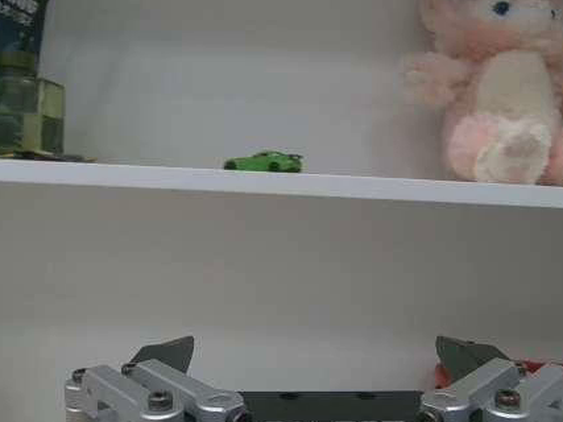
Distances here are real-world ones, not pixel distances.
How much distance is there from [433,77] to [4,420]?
2.253 ft

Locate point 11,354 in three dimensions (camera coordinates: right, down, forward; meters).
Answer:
(-0.354, 0.188, 0.675)

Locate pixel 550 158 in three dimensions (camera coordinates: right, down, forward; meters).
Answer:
(0.284, -0.055, 0.543)

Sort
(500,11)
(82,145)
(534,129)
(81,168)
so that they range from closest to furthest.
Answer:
1. (81,168)
2. (534,129)
3. (500,11)
4. (82,145)

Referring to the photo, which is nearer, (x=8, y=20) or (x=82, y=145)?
(x=8, y=20)

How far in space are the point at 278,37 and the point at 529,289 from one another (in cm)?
47.1

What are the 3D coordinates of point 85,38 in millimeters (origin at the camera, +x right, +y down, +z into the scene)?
(-247, -216, 663)

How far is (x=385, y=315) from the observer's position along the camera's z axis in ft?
2.253

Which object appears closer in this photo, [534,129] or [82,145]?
[534,129]

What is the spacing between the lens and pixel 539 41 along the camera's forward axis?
0.566 meters

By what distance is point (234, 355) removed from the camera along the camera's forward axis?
683 mm

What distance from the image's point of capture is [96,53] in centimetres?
66.4

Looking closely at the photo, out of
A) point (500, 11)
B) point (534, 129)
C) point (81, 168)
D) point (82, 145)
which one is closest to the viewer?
point (81, 168)

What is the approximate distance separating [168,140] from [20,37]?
0.206 meters

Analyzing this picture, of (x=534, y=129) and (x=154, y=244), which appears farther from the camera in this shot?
(x=154, y=244)

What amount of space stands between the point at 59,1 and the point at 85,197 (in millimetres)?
246

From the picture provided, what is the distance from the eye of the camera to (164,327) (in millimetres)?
680

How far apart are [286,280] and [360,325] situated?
0.380ft

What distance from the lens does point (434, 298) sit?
68.8cm

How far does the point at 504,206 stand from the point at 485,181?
9.10 inches

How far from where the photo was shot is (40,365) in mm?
677

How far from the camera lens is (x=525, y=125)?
460 millimetres

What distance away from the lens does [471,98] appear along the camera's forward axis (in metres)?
0.571
